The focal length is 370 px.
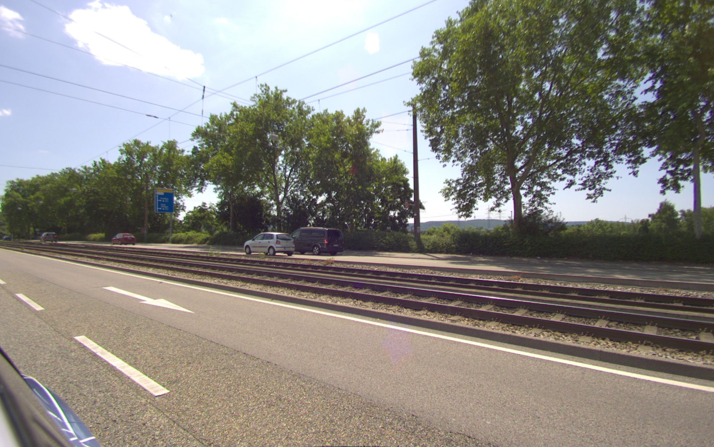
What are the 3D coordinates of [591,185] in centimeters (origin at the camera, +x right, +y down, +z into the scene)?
(1476, -218, 2286)

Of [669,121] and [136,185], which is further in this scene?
[136,185]

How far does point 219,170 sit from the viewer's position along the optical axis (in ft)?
114

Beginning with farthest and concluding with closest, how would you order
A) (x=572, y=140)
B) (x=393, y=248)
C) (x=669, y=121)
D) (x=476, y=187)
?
1. (x=393, y=248)
2. (x=476, y=187)
3. (x=572, y=140)
4. (x=669, y=121)

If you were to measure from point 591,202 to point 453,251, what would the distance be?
9012 mm

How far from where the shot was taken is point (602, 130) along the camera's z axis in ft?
81.9

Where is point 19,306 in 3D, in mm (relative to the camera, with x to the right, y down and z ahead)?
(-6859, 1696, 7669)

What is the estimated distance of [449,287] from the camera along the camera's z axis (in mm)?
10223

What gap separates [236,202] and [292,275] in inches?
1534

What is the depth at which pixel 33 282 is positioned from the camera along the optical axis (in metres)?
11.7

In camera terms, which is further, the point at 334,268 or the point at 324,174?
the point at 324,174

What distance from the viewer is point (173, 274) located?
13700 mm

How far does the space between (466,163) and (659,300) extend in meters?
20.9

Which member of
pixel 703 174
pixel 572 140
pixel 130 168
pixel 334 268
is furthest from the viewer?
pixel 130 168

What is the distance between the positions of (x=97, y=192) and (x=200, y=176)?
2574cm

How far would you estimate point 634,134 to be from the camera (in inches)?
791

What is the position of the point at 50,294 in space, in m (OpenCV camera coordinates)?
(-7.52, 1.75, 9.27)

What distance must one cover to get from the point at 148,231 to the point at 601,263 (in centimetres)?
7079

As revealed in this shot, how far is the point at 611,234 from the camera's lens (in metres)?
21.2

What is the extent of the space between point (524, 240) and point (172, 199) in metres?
49.5

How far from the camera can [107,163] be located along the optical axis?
5845 cm

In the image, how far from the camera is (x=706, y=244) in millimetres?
18323

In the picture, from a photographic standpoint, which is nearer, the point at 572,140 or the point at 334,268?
the point at 334,268
